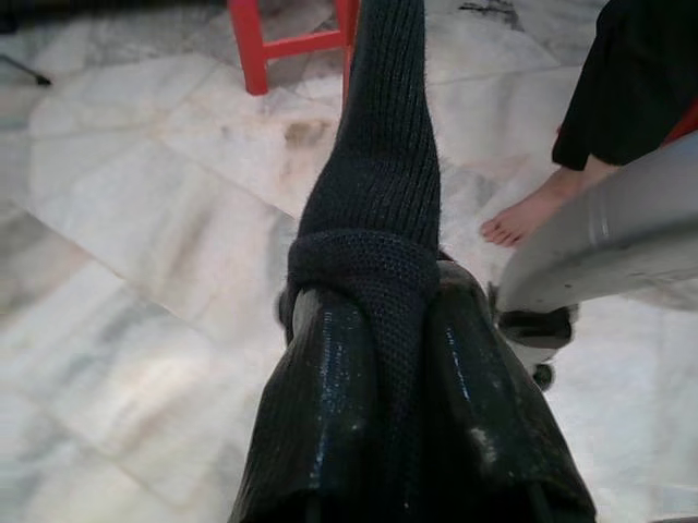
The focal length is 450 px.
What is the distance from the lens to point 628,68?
0.575 m

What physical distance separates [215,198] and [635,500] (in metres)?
0.987

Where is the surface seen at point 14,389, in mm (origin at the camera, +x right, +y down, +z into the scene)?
(-657, 253, 849)

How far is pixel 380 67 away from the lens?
8.8 cm

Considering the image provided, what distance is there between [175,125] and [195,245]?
366 millimetres

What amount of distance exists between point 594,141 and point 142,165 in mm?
971

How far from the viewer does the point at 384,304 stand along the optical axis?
0.070m

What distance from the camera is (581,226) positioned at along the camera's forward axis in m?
0.363

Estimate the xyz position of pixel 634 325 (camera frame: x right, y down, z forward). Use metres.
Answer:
(0.547, 0.127, 0.845)

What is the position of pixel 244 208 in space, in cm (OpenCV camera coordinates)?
(-24.5, -11.7, 100.3)

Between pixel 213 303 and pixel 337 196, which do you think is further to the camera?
pixel 213 303

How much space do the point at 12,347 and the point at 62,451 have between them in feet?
0.836

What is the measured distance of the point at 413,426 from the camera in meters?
0.064

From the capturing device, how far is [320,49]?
3.624 ft

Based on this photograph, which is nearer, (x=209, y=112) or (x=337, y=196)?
(x=337, y=196)

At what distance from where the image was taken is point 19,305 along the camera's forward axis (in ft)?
3.034

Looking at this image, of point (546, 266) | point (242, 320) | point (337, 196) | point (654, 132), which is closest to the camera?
point (337, 196)

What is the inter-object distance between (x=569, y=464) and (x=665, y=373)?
934 millimetres

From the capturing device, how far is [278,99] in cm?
115.0

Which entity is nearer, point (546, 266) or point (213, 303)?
point (546, 266)

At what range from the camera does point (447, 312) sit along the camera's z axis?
2.73 inches

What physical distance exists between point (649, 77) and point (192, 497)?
94.1 centimetres

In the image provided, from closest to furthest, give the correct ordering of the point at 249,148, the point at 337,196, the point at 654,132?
the point at 337,196
the point at 654,132
the point at 249,148
